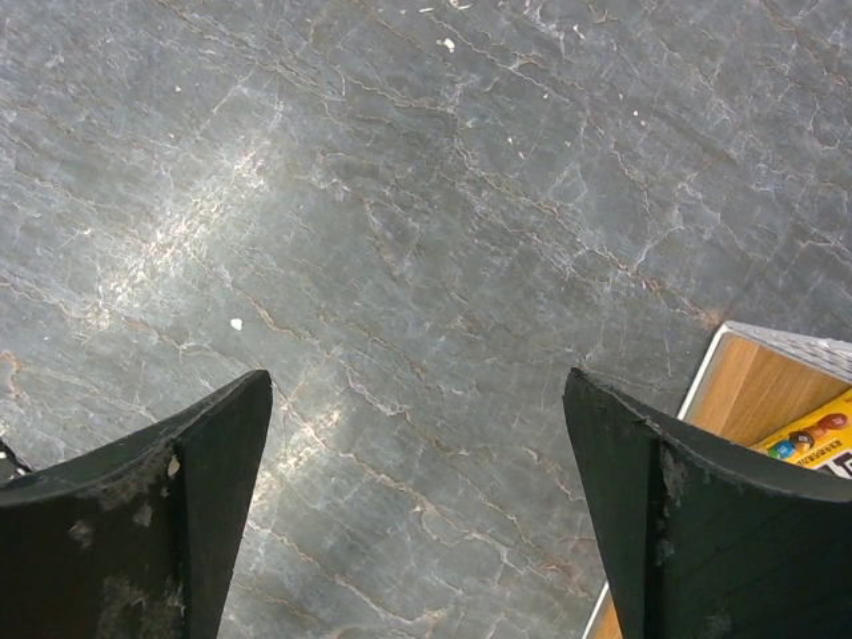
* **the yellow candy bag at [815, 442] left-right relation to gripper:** Right
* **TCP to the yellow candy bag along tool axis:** 4.9cm
